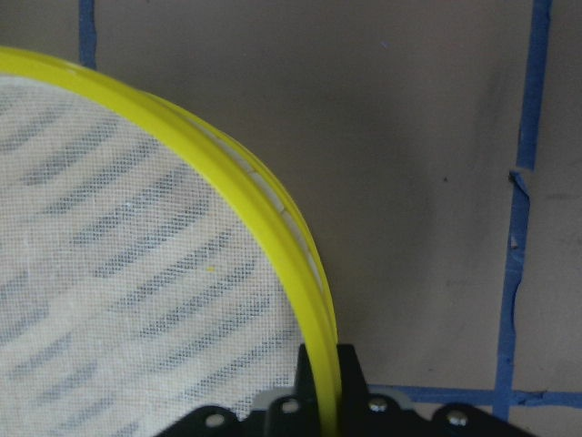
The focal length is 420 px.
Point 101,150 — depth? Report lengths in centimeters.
Roughly 18.3 centimeters
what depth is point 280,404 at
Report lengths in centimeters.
Roughly 11.4 centimeters
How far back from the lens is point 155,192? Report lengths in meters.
Roughly 0.185 meters
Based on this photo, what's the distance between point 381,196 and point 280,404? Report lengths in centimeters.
Roughly 14.7 centimeters
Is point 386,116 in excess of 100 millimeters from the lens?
Yes
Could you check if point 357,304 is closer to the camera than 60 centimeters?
Yes
